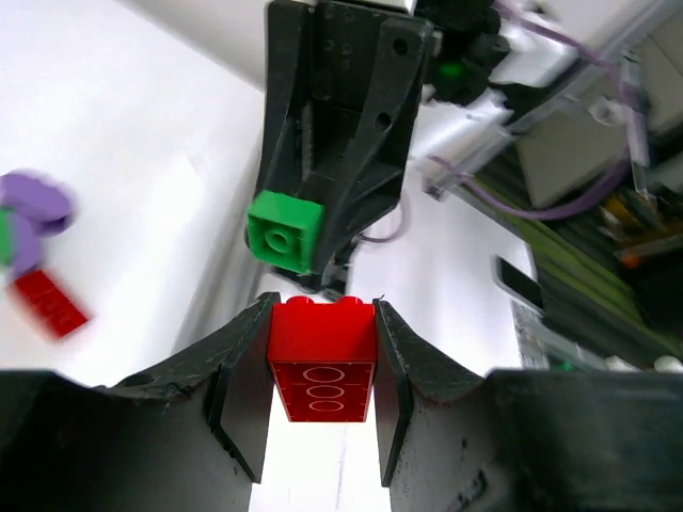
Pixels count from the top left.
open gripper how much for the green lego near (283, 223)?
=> 3.4 cm
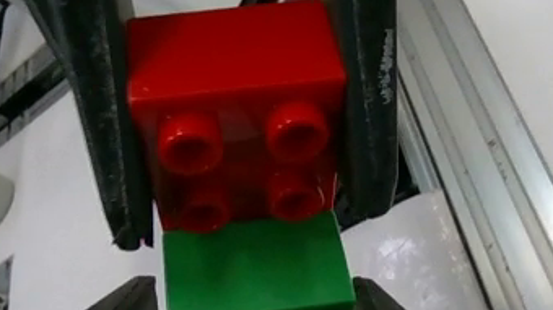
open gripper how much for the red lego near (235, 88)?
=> 3.1 cm
